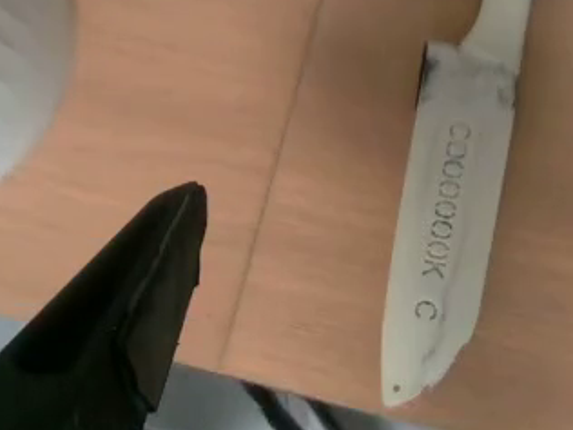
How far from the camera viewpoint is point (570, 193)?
26.5 cm

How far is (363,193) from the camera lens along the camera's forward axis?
11.25 inches

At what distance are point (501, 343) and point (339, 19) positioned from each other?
0.589 feet

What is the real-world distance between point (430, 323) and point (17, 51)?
0.726 feet

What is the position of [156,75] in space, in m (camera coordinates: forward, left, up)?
(0.317, 0.064, 0.071)

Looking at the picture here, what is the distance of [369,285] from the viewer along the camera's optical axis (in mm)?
279

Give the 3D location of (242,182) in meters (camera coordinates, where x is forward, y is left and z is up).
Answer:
(0.299, 0.020, 0.016)

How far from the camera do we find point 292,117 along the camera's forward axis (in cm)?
29.9

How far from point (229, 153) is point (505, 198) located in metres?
0.137

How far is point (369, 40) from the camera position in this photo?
0.297 meters

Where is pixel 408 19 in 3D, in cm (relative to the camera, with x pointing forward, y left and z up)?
(29.4, -6.2, 10.0)

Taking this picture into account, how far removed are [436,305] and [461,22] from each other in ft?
0.465

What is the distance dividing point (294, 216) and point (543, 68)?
143 millimetres

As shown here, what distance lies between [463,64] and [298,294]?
134 millimetres

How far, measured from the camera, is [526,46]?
11.00 inches

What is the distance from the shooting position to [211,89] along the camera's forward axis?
1.016 feet

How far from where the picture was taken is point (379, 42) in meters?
0.295

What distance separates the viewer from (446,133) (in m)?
0.269
